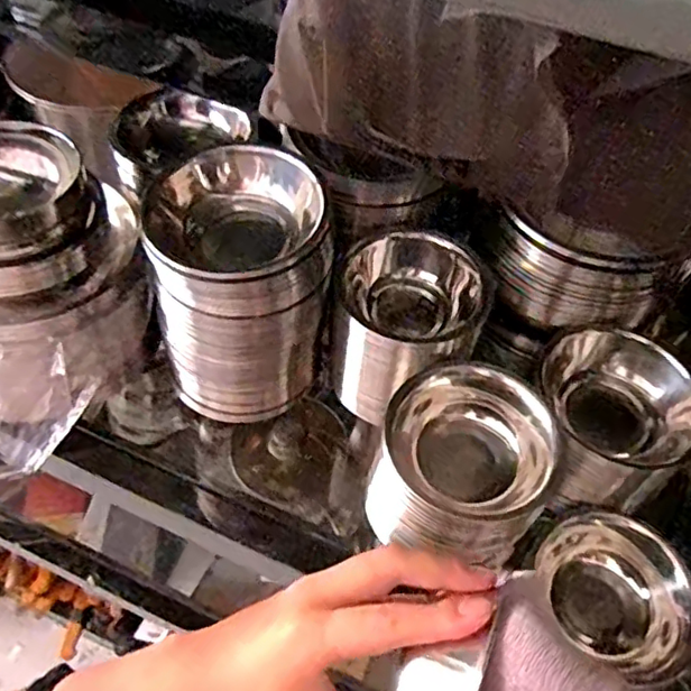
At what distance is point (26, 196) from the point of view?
1.667 feet

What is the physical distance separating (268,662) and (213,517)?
0.497 meters

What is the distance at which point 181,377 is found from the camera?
1.870ft

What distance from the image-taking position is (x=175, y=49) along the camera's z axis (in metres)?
1.491

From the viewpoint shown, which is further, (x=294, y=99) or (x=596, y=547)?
(x=294, y=99)

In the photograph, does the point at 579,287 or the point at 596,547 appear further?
the point at 579,287

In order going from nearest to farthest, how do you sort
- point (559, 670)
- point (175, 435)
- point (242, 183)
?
point (559, 670), point (242, 183), point (175, 435)

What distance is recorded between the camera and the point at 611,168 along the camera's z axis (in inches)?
19.86

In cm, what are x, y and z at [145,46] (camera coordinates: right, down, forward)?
(-44.1, -65.8, 145.5)

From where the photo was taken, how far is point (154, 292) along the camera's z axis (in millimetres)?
524

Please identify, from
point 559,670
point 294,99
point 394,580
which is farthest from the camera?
point 294,99

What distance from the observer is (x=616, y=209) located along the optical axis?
520mm

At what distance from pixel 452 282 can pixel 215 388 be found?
216 millimetres

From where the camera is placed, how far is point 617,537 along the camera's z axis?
1.587 ft

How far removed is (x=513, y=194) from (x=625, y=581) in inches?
12.13

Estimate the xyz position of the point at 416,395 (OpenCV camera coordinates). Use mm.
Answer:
(51, 36, 471)

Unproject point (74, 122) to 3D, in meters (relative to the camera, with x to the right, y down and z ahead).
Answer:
(-0.301, -0.247, 0.735)

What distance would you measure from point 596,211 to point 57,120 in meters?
0.569

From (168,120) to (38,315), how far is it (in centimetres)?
24.1

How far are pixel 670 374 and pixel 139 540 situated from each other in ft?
3.806

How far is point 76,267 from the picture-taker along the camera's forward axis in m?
0.506

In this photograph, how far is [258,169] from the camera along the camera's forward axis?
0.474 meters
